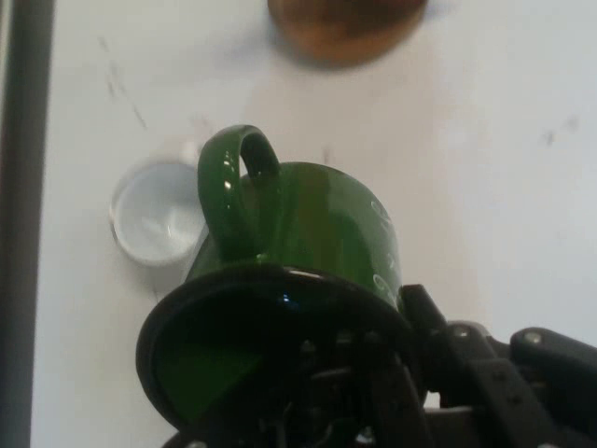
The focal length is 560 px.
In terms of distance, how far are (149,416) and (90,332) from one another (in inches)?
3.68

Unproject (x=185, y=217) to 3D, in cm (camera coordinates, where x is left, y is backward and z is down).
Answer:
(10.3, -50.6, -0.5)

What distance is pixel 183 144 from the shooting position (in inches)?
20.56

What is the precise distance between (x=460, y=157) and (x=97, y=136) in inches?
13.35

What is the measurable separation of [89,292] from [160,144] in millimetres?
151

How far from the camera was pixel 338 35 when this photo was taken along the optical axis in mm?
484

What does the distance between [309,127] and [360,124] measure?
0.045 m

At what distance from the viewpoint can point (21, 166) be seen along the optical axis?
563 millimetres

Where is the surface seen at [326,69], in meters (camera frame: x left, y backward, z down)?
(-0.023, -0.498, -0.135)

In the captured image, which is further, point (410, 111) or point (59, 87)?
point (59, 87)

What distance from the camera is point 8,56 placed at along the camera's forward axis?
0.591m

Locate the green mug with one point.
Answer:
(298, 243)

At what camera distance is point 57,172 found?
1.812 ft

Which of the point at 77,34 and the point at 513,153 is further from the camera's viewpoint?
the point at 77,34

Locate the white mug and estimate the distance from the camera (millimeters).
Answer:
[153,215], 478 millimeters

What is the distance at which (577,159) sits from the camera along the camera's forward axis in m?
0.426

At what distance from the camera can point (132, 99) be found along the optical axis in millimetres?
547

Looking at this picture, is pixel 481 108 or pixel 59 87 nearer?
pixel 481 108

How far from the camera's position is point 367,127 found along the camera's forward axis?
47.7 cm
